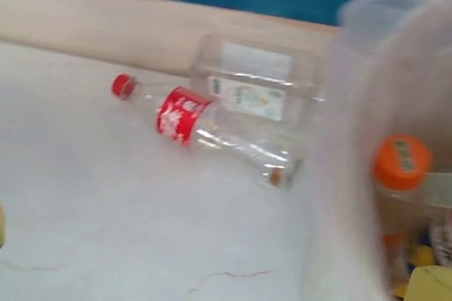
Between saying the bin at (434,57) is on the photo's right and saying it is on the photo's left, which is the mistake, the second or the first?
=> the second
Suppose you stand behind the camera facing the same way. Which shoulder, left or right, is the bin at (434,57) farther from?
=> left
